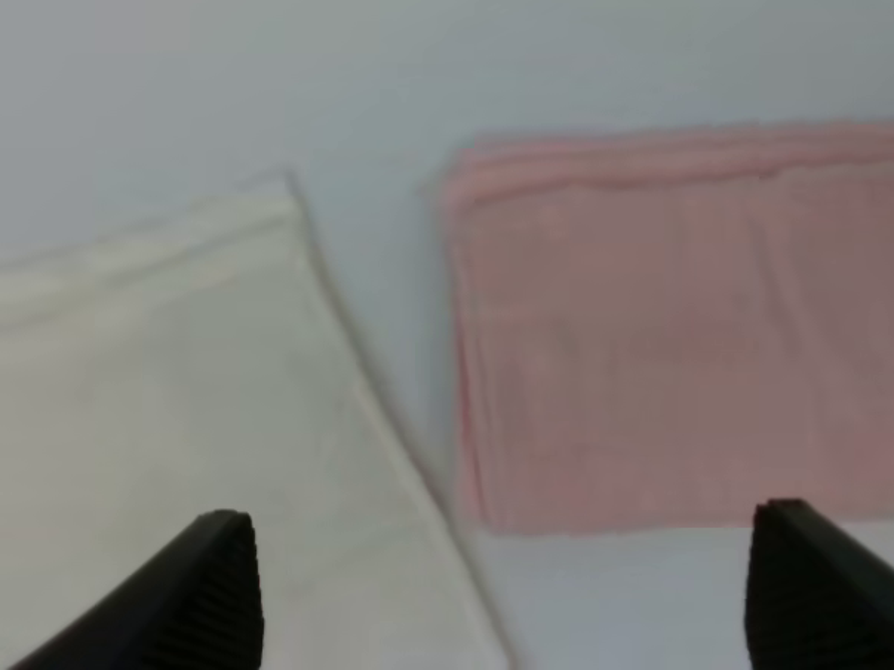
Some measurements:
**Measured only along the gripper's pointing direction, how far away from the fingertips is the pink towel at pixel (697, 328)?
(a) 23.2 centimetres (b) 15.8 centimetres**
(b)

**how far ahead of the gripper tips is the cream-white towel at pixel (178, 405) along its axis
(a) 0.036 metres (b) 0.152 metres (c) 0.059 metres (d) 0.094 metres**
(b)

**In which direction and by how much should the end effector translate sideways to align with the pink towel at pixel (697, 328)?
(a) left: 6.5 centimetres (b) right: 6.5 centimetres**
(b)

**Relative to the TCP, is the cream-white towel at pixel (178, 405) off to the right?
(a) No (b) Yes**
(a)

